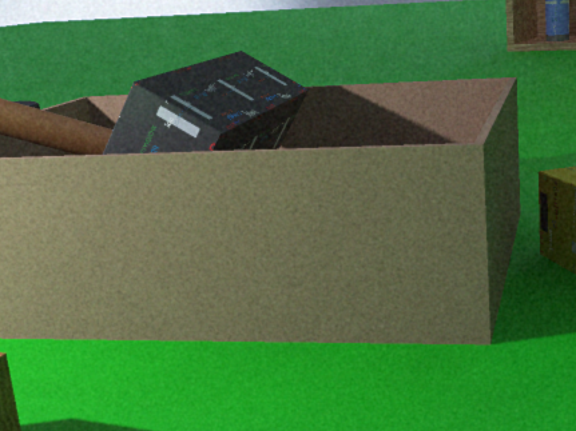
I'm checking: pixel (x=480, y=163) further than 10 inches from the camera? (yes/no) Yes
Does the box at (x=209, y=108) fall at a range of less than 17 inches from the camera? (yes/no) No
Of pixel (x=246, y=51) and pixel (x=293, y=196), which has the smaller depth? Pixel (x=293, y=196), it seems.
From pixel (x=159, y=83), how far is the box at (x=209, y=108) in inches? 1.4 inches
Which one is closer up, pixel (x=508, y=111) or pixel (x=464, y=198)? pixel (x=464, y=198)
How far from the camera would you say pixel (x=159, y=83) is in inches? Its depth is about 25.5 inches.
